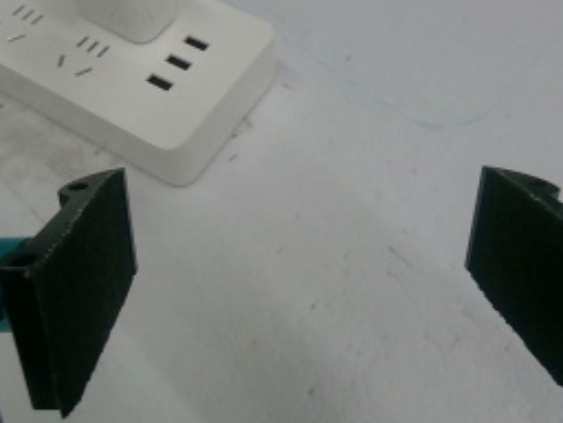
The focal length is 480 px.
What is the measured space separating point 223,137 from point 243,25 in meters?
0.05

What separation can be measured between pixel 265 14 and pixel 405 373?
0.677 ft

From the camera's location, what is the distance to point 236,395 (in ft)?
0.58

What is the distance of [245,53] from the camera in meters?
0.22

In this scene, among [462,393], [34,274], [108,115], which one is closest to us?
[34,274]

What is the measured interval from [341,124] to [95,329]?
17.6 centimetres

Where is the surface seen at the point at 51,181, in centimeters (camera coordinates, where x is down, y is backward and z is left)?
(-1.4, -22.0, 10.8)

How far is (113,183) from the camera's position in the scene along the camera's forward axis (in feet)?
0.36

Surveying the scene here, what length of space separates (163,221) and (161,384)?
0.07 m

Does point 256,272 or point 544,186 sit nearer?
point 544,186

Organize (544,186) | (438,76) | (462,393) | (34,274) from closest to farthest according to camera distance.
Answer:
(34,274), (544,186), (462,393), (438,76)

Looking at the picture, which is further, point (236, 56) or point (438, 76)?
point (438, 76)

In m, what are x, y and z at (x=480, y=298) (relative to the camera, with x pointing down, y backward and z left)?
(0.036, -0.199, -0.082)

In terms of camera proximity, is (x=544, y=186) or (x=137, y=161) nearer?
(x=544, y=186)

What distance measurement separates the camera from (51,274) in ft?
0.25

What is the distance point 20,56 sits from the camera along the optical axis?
0.715 feet

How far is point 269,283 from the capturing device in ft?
0.66

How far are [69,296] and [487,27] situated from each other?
0.901 ft

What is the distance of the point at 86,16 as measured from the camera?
22.8 centimetres

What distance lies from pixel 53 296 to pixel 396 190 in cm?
17.4

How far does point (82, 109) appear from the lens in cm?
20.7

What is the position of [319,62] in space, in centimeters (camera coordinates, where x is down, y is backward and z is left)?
(-8.0, -26.0, -2.0)

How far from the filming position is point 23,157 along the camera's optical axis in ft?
0.74
